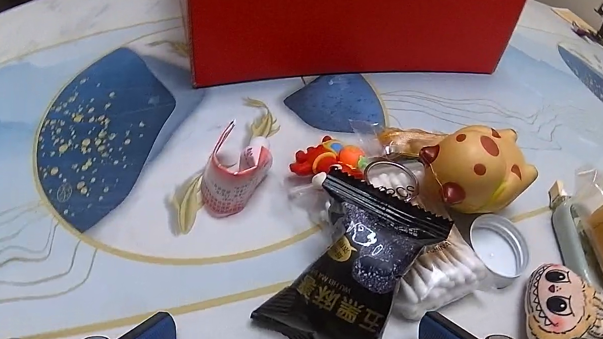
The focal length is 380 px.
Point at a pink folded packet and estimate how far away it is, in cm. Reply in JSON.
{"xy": [237, 182], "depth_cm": 17.6}
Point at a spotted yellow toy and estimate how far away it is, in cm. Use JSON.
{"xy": [479, 172], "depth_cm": 16.0}
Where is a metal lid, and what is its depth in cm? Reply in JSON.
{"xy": [499, 250], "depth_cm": 19.0}
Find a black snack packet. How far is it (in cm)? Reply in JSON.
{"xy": [348, 283], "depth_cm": 13.9}
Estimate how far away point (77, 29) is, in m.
0.302
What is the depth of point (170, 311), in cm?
15.9
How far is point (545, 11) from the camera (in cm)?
54.6
